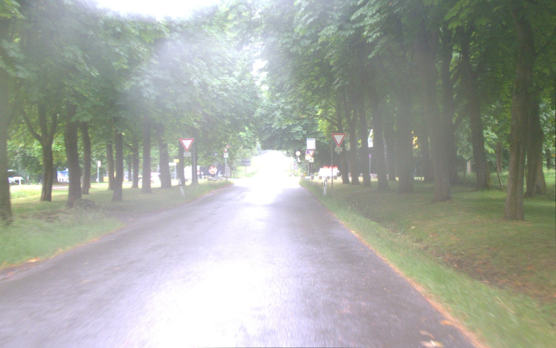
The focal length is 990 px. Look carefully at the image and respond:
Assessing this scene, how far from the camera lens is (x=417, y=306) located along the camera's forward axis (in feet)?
34.5

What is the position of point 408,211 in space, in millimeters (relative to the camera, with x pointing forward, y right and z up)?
(33244, 4423, -1364)

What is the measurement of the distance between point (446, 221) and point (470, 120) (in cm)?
3242

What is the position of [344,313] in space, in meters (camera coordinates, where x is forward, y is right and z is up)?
(9.94, 0.68, -1.42)

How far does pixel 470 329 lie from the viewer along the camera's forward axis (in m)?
9.20

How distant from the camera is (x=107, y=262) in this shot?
1581cm

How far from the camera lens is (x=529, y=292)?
14.4 meters

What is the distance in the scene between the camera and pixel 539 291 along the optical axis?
14344 mm

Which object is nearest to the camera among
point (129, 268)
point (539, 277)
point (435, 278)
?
point (435, 278)

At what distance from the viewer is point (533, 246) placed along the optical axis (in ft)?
62.8

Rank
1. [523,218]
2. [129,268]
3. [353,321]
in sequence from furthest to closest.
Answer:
[523,218] > [129,268] > [353,321]

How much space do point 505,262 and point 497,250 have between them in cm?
147

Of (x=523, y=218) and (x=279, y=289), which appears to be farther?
(x=523, y=218)

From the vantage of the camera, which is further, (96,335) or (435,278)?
(435,278)

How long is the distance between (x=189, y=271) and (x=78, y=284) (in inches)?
64.8

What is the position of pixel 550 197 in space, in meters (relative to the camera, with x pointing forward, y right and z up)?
(38.93, 10.75, -1.06)

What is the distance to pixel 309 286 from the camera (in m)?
12.0

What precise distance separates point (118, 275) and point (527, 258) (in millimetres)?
7886

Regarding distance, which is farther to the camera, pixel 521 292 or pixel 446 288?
pixel 521 292

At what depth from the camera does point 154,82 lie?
32.2 meters

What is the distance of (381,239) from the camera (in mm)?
18951

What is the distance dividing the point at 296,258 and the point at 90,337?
7315 mm

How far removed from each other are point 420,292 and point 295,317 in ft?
8.83
